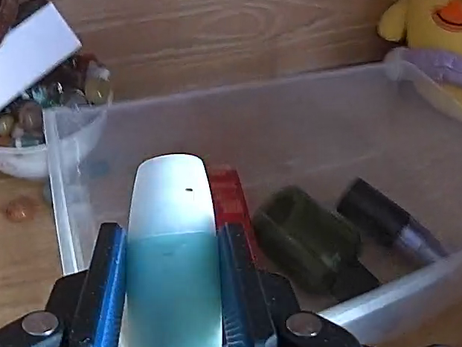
Q1. When the wrist drifts right in the image from above the white cap at pixel column 172, row 196, is it going away from or toward the purple tube?
A1. toward

Q2. With a horizontal ruler's zero at the left edge of the photo, which has the smaller reading, the purple tube or the white cap at pixel column 172, row 196?
A2. the white cap

Q3. In a nearest-first ordering of the purple tube and the white cap at pixel column 172, row 196 by distance from the camera, would placing the white cap at pixel column 172, row 196 second be correct or wrong?
A3. wrong

